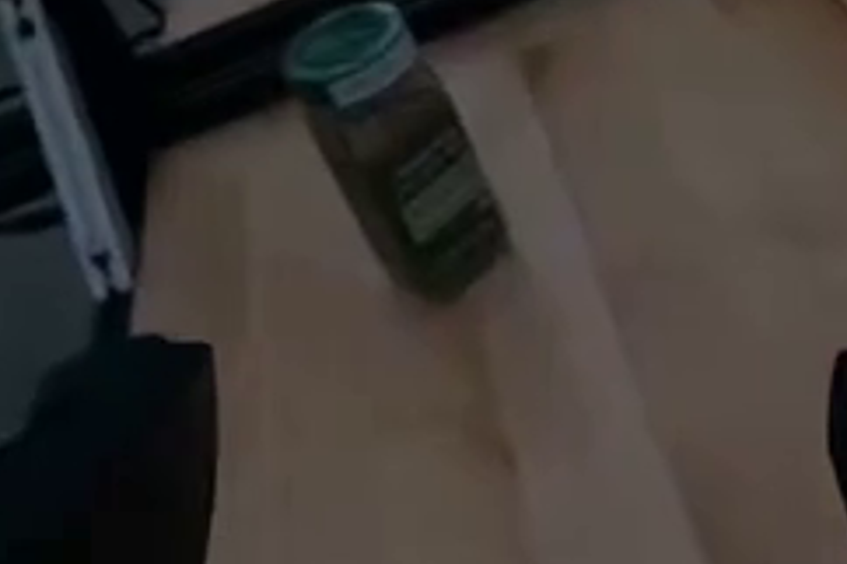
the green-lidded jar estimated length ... 11.2 cm.
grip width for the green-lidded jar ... 4.7 cm.
